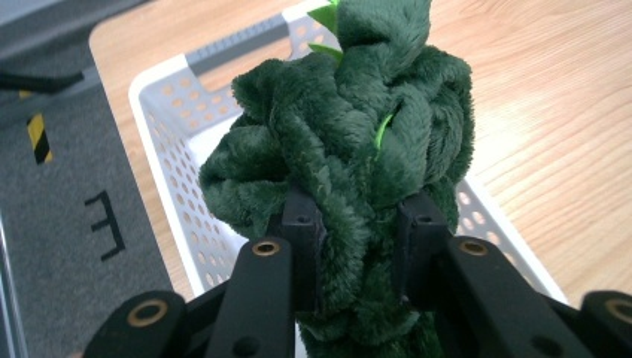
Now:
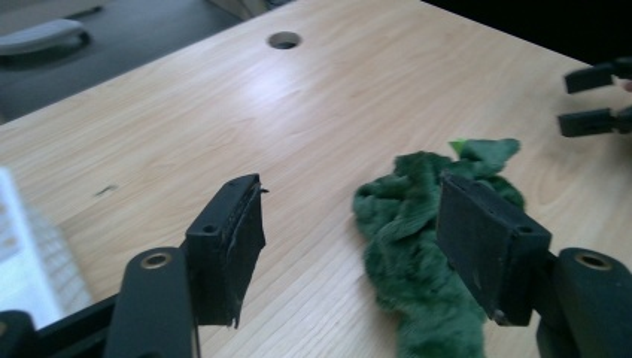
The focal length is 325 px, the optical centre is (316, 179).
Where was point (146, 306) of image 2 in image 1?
on the gripper
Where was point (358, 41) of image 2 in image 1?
out of view
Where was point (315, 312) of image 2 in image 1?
[575, 189]
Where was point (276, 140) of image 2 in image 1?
[534, 19]
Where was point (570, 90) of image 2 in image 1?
out of view
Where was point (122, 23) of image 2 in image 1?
out of view
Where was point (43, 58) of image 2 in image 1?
out of view
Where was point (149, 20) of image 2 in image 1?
out of view
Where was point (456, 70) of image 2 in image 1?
out of view
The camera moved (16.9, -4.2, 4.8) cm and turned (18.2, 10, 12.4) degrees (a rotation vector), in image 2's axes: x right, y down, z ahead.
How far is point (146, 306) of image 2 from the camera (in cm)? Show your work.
In image 1: it moves with the camera, so can't triangulate
Estimated depth ≈ 5.5 cm
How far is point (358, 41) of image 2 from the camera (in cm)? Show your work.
In image 1: out of view, so can't triangulate
Estimated depth ≈ 46.1 cm
